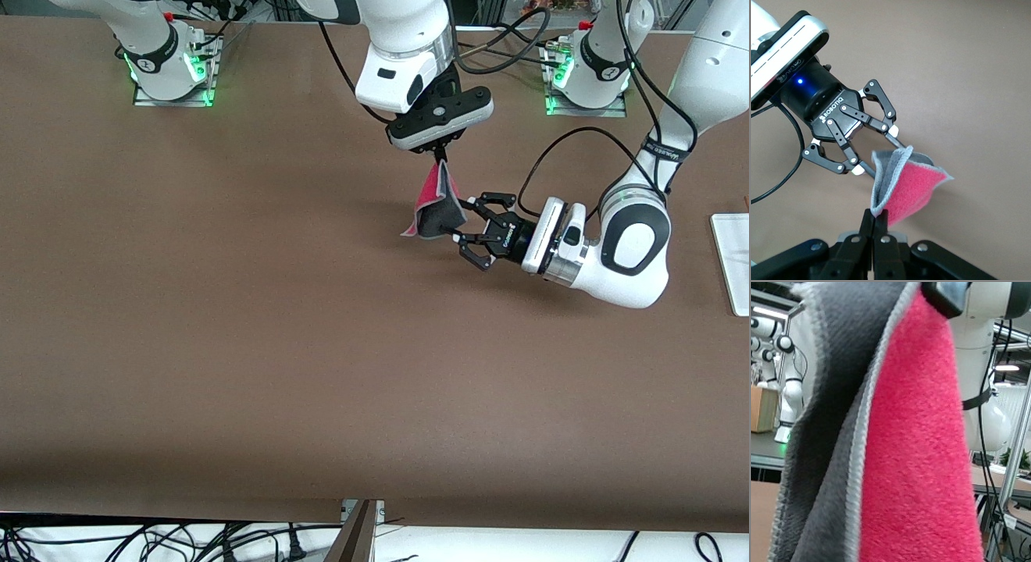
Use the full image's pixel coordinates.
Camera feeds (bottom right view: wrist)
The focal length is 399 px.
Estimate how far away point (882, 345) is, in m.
0.14
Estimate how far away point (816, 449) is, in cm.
15.6
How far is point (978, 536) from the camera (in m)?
0.15
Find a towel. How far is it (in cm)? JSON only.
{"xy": [889, 476], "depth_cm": 15.0}
